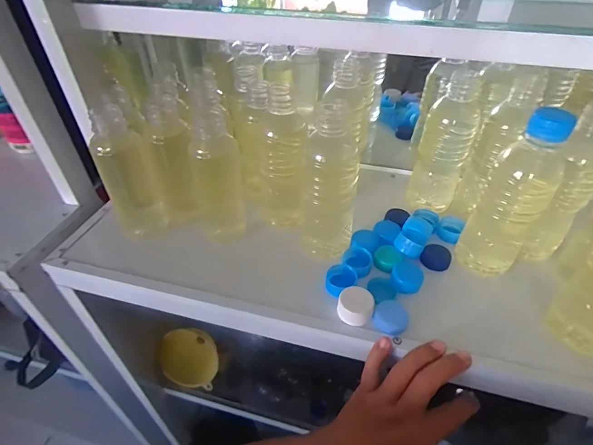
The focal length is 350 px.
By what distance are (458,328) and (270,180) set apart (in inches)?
9.69

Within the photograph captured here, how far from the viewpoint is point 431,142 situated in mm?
406

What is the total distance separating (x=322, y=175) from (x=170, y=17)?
0.341 meters

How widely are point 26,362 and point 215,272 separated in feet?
1.458

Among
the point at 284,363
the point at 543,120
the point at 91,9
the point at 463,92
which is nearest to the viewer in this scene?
the point at 543,120

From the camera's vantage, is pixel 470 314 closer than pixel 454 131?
Yes

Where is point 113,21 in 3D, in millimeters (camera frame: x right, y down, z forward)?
(-195, -214, 373)

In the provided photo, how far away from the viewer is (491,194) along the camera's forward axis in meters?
0.337

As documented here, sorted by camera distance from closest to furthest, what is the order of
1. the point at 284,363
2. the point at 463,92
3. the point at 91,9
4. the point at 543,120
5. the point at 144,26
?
the point at 543,120
the point at 91,9
the point at 463,92
the point at 144,26
the point at 284,363

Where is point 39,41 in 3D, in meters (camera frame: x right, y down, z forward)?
(-0.236, -0.166, 0.321)

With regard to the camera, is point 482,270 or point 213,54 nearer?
point 482,270

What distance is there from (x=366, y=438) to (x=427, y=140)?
0.317 metres

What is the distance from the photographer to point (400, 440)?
0.295m

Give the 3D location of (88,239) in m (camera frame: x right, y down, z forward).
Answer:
(-0.243, 0.020, 0.408)

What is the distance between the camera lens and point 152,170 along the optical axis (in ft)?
1.263

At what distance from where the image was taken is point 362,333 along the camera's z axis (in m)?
0.325

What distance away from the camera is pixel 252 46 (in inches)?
21.27

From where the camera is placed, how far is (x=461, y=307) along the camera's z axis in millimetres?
352

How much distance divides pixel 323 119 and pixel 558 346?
29.6 cm

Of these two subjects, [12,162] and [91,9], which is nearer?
[91,9]

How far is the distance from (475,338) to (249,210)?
0.285m

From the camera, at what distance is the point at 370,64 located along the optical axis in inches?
19.40

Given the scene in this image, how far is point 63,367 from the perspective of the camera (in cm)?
61.5
